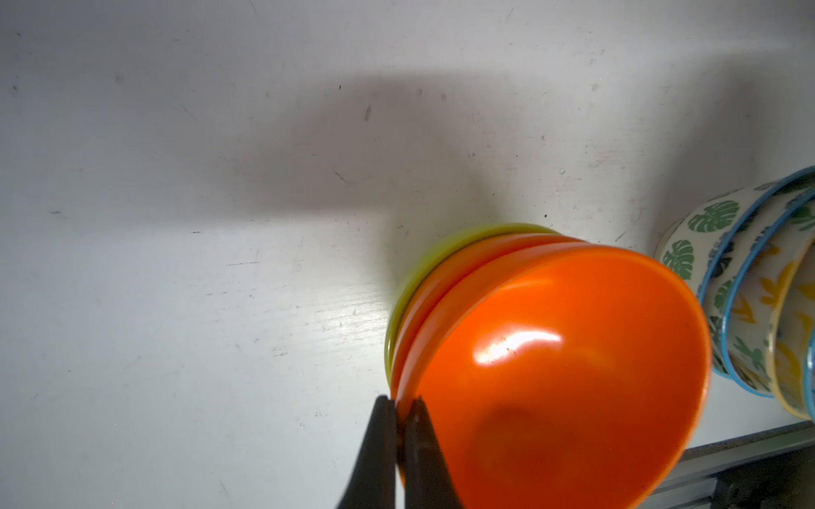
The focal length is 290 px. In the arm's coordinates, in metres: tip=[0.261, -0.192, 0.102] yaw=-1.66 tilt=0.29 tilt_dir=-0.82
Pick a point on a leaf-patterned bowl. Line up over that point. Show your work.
Leaf-patterned bowl: at (687, 240)
Spot straight below the gripper: (402, 410)
Gap right in the image: about 0.187 m
Gap up in the image: about 0.033 m
Image right, in the arm's axes = (cos(yaw), sin(yaw)) = (cos(-1.66), sin(-1.66)) = (-0.089, -0.996)
Image up, in the arm's axes = (-sin(yaw), cos(yaw)) = (0.996, -0.089)
Move = gap right * image right + gap up * image up = 0.187 * (-0.089, -0.996) + 0.033 * (0.996, -0.089) = (0.016, -0.189) m
New position = tip + move = (0.261, -0.192) + (0.016, -0.189) = (0.277, -0.381) m
Distance to move = sqrt(0.016^2 + (-0.189)^2) = 0.190 m
Lined up already (within 0.02 m)? 0.190 >= 0.02, so no
